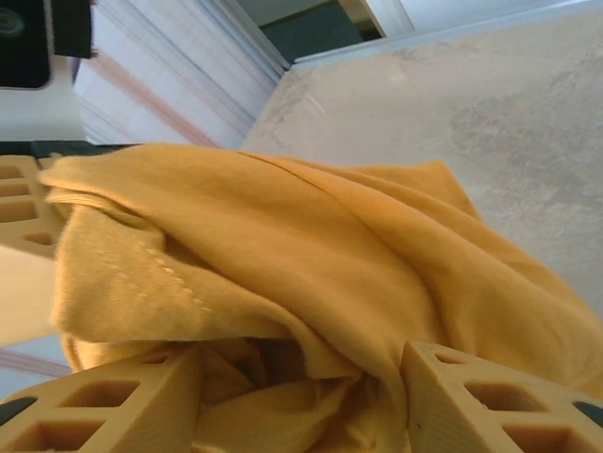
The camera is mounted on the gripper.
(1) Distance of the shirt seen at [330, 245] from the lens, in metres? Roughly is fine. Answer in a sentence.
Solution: That's 0.10 m.
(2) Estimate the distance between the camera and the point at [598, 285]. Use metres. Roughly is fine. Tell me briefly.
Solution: About 0.28 m.
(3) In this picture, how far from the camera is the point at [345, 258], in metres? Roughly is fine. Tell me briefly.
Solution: 0.10 m from the camera.
